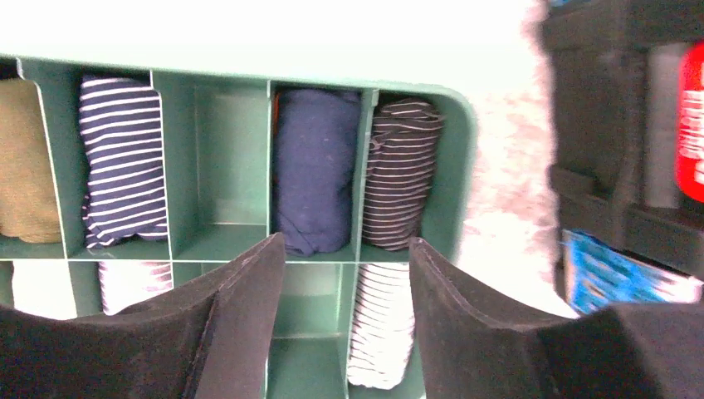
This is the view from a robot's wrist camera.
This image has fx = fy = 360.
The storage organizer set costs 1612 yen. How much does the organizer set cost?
The organizer set costs 1612 yen.
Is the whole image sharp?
No, it is somewhat soft, and the right side is noticeably blurry.
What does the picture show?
A gripper is above a green divided organizer holding rolled fabric items, some striped and some plain, with a few compartments empty.
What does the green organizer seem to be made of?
It seems to be made of plastic.
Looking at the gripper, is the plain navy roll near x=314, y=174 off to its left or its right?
It's left for the plain navy roll near x=314, y=174.
